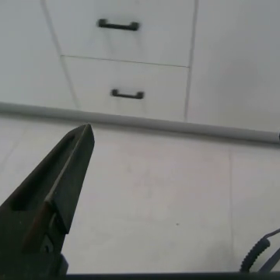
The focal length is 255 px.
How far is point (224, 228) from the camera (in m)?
0.748
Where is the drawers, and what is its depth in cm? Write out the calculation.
Pixel: (128, 78)
Opposite edges: (74, 84), (185, 94)
Apparent span = sqrt((185 - 74)^2 + (94 - 84)^2) = 111 px
Real span: about 35.4 cm
Depth = focal length * real span / apparent span = 255 * 35.4 / 111 = 81.3 cm
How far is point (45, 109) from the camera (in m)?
0.975
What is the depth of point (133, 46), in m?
0.670
